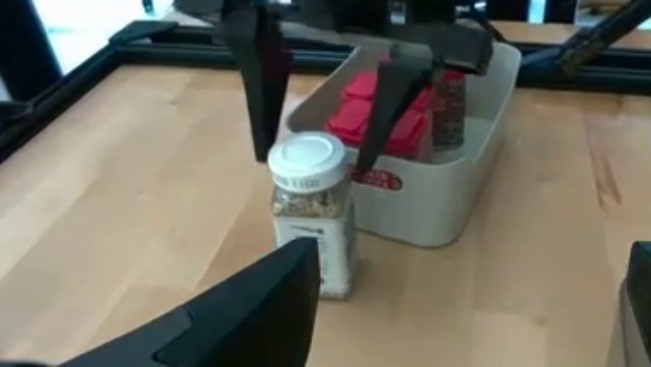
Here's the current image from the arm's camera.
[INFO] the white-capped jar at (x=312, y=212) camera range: 0.322 m.
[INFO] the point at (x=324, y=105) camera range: 0.434 m.
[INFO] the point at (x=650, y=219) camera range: 0.401 m.
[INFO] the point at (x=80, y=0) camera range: 3.331 m.
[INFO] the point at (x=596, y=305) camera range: 0.345 m.
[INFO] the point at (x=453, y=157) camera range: 0.460 m.
